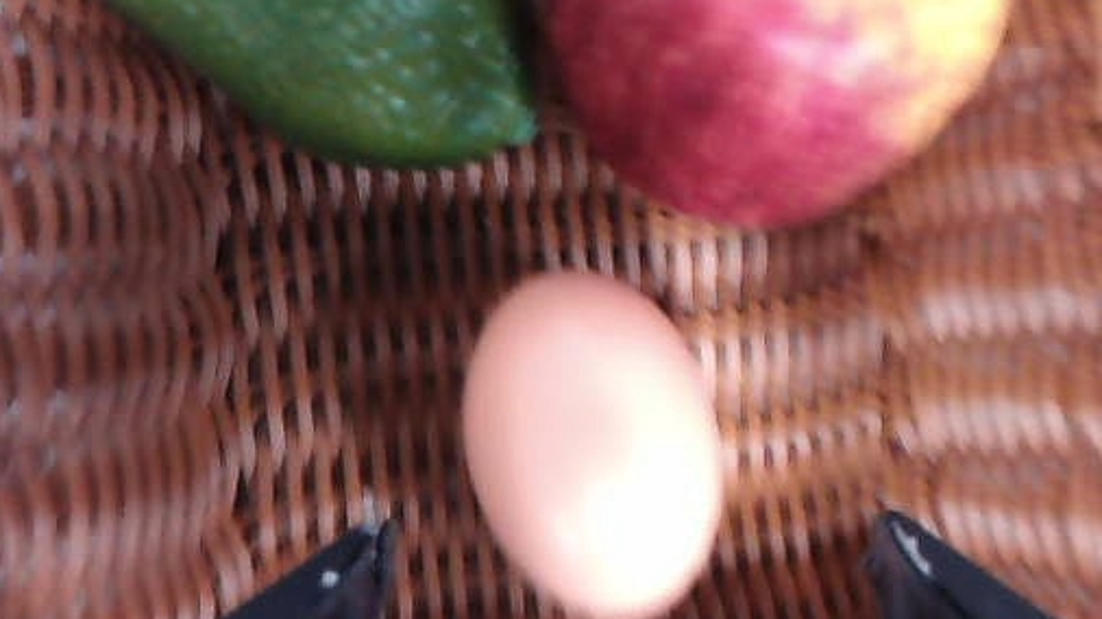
The span of the egg @ (593,445) from edge to edge is 43mm.
The distance between the lens and the wicker basket is 179mm.
The 3D distance between the egg @ (593,445) and the wicker basket @ (201,332) comes to 76mm.
